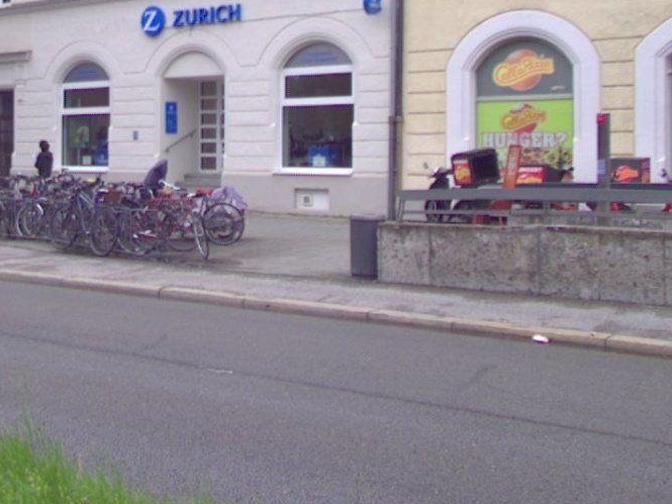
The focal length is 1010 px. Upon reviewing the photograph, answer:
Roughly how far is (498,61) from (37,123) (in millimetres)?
12440

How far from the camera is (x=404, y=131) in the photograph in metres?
20.9

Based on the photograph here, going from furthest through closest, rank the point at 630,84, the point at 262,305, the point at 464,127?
1. the point at 464,127
2. the point at 630,84
3. the point at 262,305

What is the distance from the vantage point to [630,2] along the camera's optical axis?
61.3 feet

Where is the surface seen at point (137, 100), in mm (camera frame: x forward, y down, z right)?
(24212, -3575, -4793)

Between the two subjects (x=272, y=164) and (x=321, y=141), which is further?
(x=321, y=141)

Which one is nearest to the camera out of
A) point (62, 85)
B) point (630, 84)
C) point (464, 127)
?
point (630, 84)

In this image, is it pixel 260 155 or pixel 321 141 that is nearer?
pixel 260 155

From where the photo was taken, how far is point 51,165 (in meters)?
22.3

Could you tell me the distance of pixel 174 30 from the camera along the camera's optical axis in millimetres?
23554

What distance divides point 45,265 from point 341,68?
9.80 meters

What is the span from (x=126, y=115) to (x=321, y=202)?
5826mm

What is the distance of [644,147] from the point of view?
18.8 metres

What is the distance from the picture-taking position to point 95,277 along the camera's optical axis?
41.4 feet

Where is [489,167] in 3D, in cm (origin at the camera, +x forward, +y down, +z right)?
(1907, -151, 268)

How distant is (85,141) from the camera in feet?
84.8

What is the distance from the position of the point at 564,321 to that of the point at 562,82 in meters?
10.5

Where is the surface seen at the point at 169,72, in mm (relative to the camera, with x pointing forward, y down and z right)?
(23879, -4191, -3966)

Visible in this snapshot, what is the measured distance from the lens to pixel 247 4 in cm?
2250

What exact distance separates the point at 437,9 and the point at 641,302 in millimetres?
10932

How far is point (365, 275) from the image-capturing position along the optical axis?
12173 mm

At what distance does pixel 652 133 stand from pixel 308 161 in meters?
6.94

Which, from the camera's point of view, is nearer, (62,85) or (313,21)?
(313,21)
